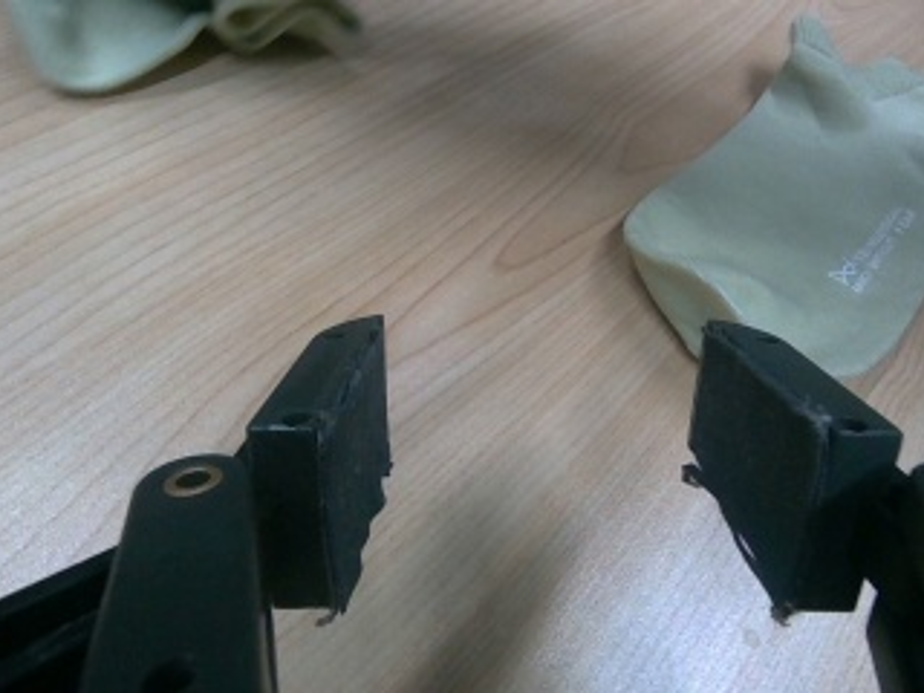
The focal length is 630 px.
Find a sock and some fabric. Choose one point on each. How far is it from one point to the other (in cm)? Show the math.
Sock: at (789, 241), depth ≈ 18.6 cm
Fabric: at (96, 41), depth ≈ 16.9 cm
Gap across the image ≈ 20.3 cm
Depth gap = 18.6 - 16.9 = 1.7 cm
Straight-line distance = √(gap across the image² + depth gap²) = √(20.3² + 1.7²) = 20.4 cm
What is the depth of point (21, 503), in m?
0.114
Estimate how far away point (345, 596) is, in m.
0.076
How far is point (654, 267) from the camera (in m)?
0.157
